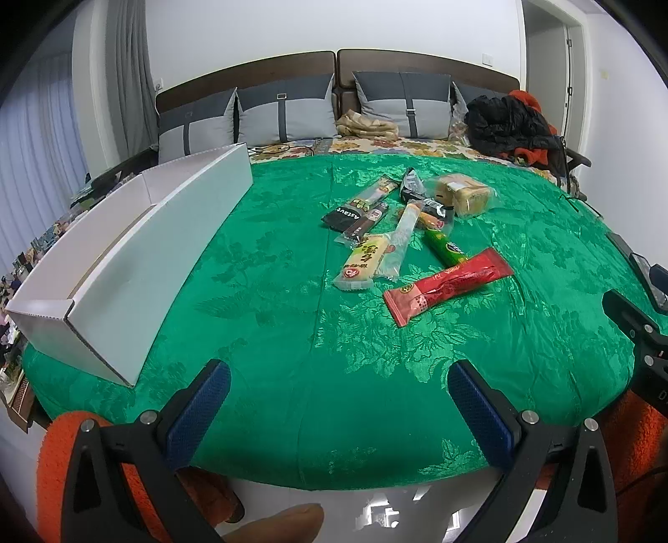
Query: Could you estimate how far the spot at pixel (x=518, y=181) is from the camera?
Result: About 53.6 centimeters.
Query: How far is the spot at pixel (x=309, y=221) from where the picture was taken?
Result: About 37.4 centimeters.
Query: The spot at pixel (x=512, y=329): less than 40 centimeters from camera?
Result: Yes.
Query: Depth of the spot at pixel (x=375, y=165) from the viewer?
Result: About 57.4 centimeters.
Query: camera to the spot at pixel (x=220, y=103) distance pls
Result: About 113.7 centimeters.
Query: depth of the spot at pixel (x=452, y=472)
Result: About 12.6 centimeters.
